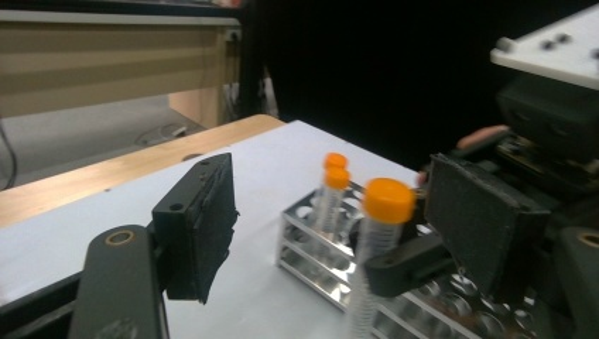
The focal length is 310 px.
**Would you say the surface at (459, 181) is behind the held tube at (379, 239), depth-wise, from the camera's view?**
No

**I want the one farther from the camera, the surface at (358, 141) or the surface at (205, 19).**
The surface at (205, 19)

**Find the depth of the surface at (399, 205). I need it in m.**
0.124 m

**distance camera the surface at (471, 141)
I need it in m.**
0.186 m

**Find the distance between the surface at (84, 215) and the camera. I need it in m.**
0.343 m

